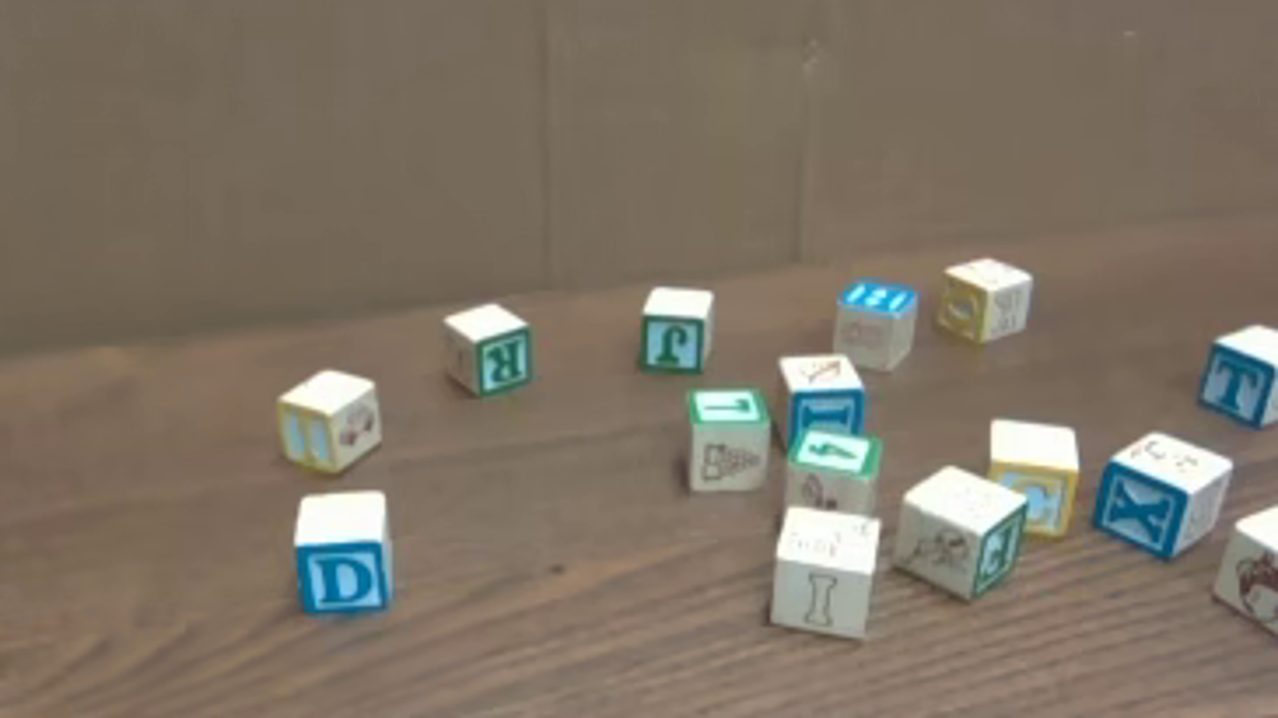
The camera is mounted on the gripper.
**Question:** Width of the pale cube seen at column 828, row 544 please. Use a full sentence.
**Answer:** The width of the pale cube seen at column 828, row 544 is 0.030 m.

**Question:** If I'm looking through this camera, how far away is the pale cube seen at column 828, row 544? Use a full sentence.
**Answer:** The estimated depth of the pale cube seen at column 828, row 544 from the camera is 0.369 m.

